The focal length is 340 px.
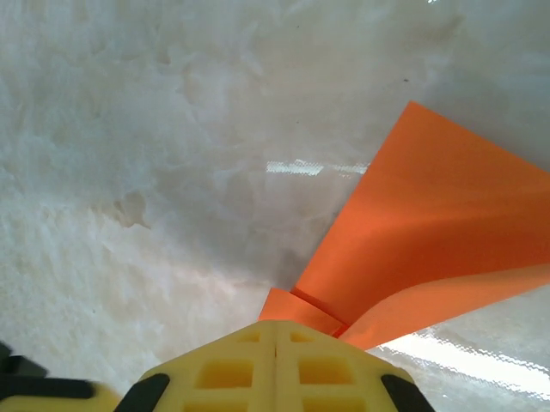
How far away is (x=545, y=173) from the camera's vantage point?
0.109m

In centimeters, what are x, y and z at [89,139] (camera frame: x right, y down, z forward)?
(-14.6, -5.5, 26.4)

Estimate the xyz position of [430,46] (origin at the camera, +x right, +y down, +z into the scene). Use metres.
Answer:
(0.058, -0.061, 0.125)

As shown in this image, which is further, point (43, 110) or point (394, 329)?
point (43, 110)

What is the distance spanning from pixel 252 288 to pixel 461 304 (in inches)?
4.21

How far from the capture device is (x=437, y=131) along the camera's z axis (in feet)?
0.414

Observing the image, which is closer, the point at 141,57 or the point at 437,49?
the point at 437,49

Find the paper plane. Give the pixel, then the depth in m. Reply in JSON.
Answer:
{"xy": [430, 223], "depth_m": 0.131}

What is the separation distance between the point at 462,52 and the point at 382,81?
0.096 feet

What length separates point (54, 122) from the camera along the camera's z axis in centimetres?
29.0

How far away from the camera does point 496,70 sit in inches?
4.53

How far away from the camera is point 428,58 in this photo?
0.413 feet

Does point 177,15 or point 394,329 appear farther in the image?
point 177,15

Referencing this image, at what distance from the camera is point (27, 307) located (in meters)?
0.407

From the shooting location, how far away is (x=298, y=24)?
0.500 feet

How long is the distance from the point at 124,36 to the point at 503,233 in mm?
240

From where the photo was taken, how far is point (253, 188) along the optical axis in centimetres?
18.2

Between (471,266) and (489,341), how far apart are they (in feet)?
0.105
